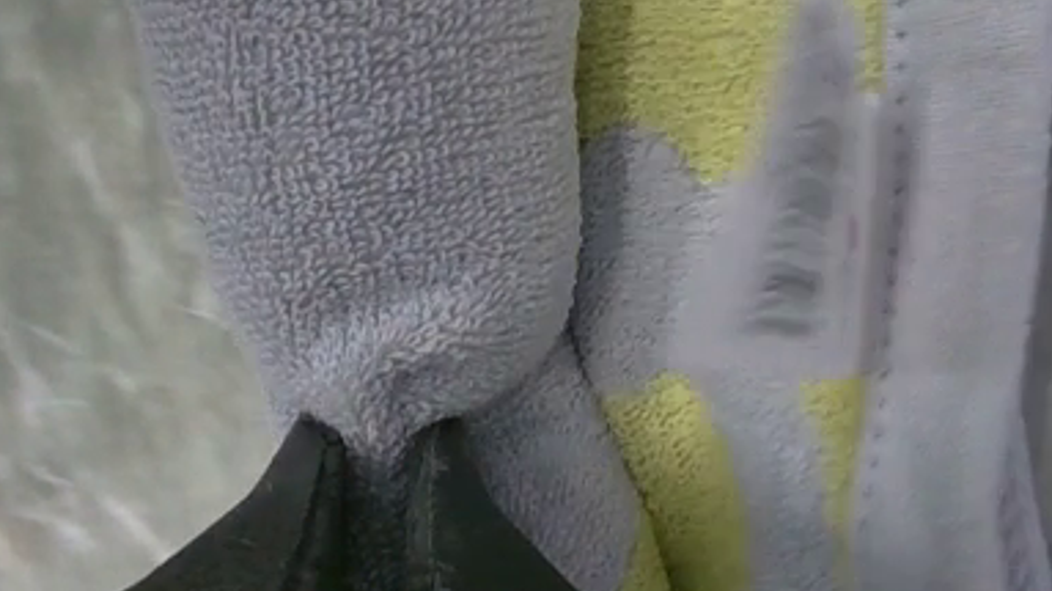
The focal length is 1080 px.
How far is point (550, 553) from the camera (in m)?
0.140
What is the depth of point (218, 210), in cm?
12.8
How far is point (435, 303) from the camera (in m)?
0.127
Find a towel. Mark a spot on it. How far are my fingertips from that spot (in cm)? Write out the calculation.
Where the fingertips would meet: at (386, 430), depth ≈ 14.9 cm
Towel: at (707, 248), depth ≈ 13.8 cm
Forward = object depth − fingertip depth = 13.8 − 14.9 = -1.1 cm
Right of the fingertips ≈ 4.1 cm
Down from the fingertips ≈ -2.5 cm
Total distance = √(forward² + right² + down²) = √((-1.1)² + 4.1² + (-2.5)²) = 4.9 cm
